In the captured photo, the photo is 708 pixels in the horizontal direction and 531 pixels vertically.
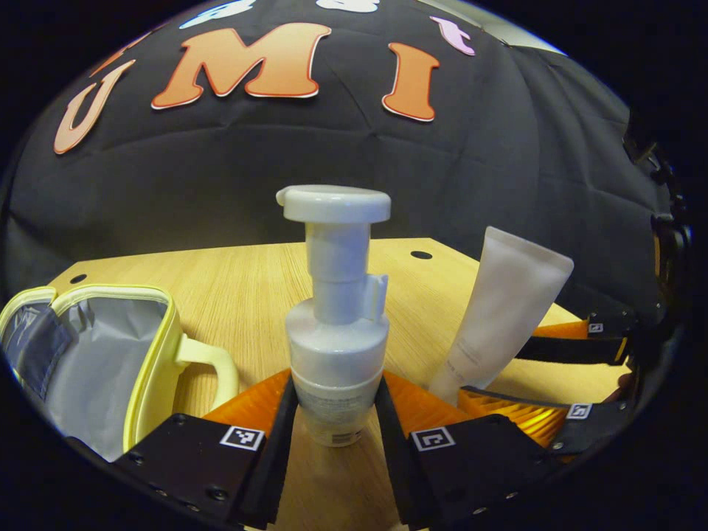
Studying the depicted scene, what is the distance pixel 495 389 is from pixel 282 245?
0.533 m

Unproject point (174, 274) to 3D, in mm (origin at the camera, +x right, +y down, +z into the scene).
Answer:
(-351, 18, 366)

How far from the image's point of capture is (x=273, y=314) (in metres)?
0.304

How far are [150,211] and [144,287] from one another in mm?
362

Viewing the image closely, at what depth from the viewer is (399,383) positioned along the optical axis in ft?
0.385

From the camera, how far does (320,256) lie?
0.080m

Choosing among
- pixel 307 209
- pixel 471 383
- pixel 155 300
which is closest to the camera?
pixel 307 209

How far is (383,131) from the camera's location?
48.9 centimetres

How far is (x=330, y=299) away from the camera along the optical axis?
0.285ft

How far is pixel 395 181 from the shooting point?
559mm

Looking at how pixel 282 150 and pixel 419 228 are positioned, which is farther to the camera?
pixel 419 228

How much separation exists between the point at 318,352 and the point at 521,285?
0.107 metres

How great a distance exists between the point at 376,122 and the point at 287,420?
2.062 feet

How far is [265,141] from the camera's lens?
427 millimetres

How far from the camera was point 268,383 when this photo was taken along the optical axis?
0.365 ft

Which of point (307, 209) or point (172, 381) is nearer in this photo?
point (307, 209)

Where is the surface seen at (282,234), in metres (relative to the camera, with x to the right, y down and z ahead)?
(-0.178, -0.088, 0.569)

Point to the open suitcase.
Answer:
(110, 361)
